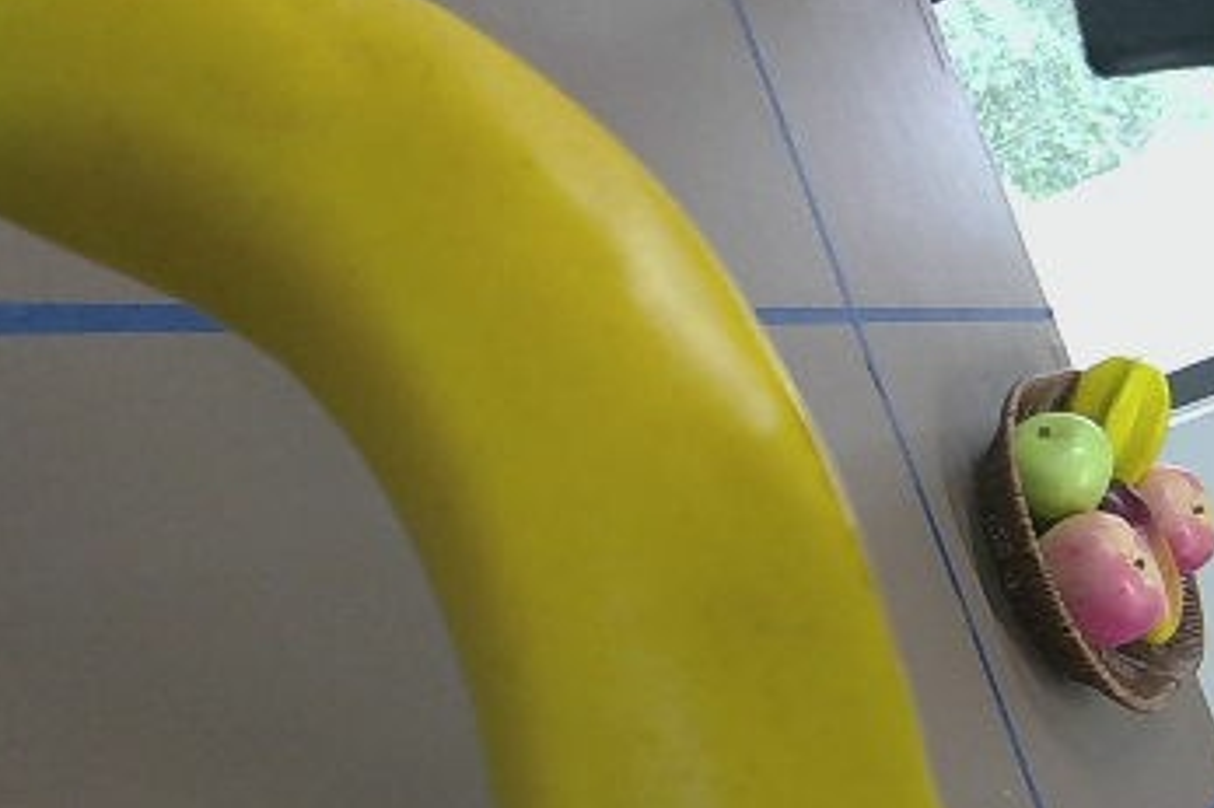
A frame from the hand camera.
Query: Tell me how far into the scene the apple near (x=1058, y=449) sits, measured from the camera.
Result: About 1038 mm.
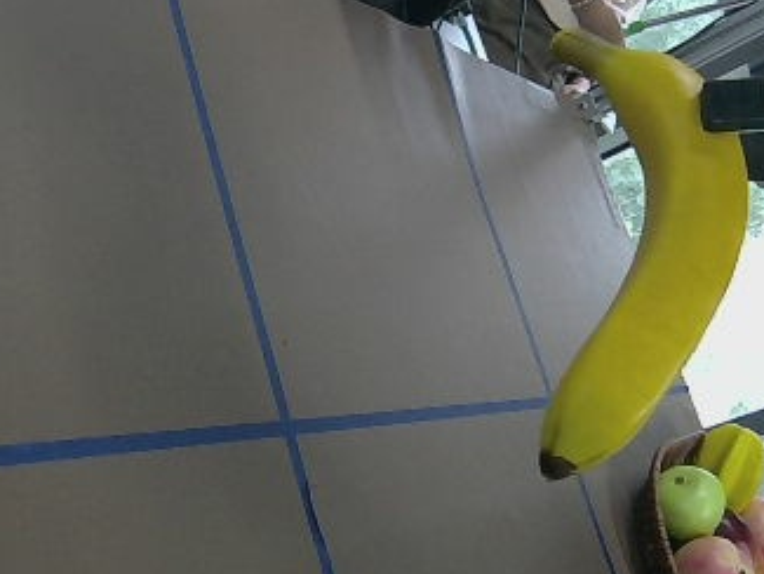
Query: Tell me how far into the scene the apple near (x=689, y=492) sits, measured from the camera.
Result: About 1048 mm.
